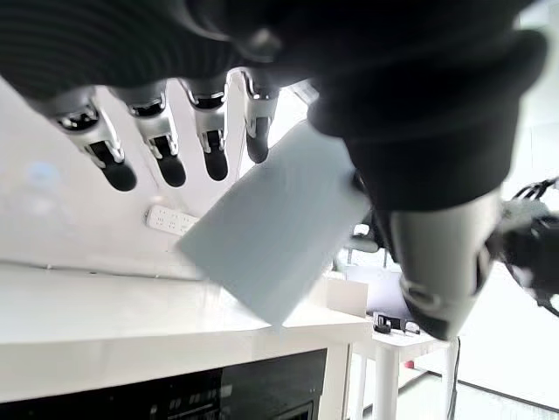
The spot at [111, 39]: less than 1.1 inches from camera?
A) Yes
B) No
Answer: B)
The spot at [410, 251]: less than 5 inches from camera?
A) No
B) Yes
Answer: B)
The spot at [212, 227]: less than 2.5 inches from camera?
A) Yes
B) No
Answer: B)
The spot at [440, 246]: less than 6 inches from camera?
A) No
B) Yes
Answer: B)
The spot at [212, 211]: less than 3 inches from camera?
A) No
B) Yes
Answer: A)
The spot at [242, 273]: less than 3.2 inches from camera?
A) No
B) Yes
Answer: A)
